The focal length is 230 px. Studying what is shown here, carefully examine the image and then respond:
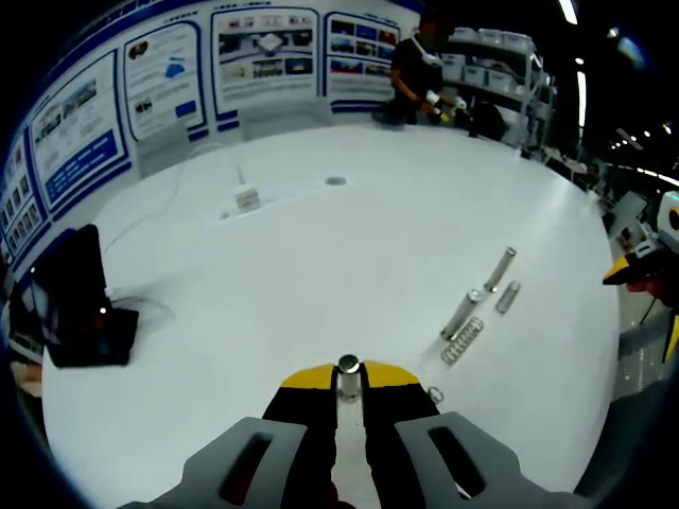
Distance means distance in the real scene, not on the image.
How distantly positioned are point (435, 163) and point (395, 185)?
231mm

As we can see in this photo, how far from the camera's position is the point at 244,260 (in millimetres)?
249

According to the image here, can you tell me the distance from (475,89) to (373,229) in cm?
263.1

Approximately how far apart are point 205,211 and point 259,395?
1.070ft

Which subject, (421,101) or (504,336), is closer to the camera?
(504,336)

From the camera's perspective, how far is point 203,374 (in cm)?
14.6

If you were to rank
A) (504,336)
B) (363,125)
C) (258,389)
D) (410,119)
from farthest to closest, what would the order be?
(410,119) > (363,125) > (504,336) > (258,389)

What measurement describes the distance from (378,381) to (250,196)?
309 millimetres

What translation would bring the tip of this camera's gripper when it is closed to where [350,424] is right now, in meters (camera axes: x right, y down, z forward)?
(0.002, 0.058, 0.013)

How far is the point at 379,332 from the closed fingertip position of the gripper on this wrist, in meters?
0.08

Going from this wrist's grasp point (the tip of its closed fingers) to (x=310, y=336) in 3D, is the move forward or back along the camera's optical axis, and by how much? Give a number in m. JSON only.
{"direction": "forward", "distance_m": 0.066}

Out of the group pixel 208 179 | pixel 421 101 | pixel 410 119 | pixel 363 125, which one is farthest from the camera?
pixel 410 119

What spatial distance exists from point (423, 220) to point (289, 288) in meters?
0.22

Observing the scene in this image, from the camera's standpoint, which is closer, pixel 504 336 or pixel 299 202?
pixel 504 336

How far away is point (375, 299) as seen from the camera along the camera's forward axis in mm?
212

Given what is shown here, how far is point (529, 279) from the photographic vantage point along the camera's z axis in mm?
229

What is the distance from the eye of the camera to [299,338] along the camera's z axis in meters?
0.18

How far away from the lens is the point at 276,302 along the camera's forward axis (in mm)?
207

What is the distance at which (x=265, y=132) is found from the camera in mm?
782

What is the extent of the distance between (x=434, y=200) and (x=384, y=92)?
2440mm

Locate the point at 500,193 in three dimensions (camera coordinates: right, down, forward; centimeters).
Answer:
(37.9, -16.0, 43.0)

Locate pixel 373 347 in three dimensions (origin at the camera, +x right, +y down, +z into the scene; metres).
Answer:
(0.025, 0.072, 0.176)

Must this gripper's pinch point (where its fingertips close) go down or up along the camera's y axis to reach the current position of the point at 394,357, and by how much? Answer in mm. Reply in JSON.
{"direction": "down", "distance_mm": 21}

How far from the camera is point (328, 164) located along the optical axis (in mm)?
482

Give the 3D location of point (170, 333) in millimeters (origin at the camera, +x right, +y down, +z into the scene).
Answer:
(-175, 74, 169)

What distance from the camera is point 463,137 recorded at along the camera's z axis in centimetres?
101.7
